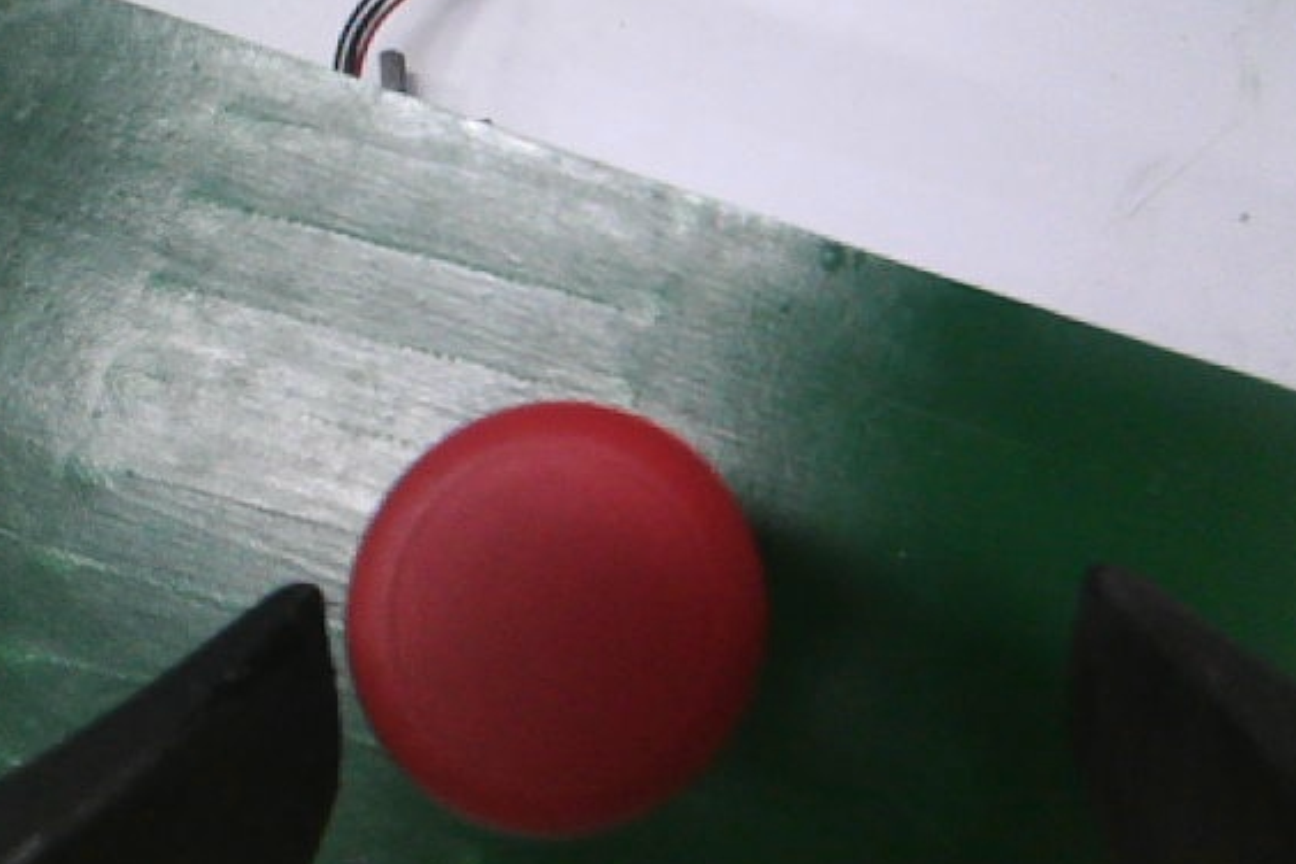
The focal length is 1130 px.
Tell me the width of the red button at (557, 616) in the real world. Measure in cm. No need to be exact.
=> 4 cm.
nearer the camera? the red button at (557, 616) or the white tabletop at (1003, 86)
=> The red button.
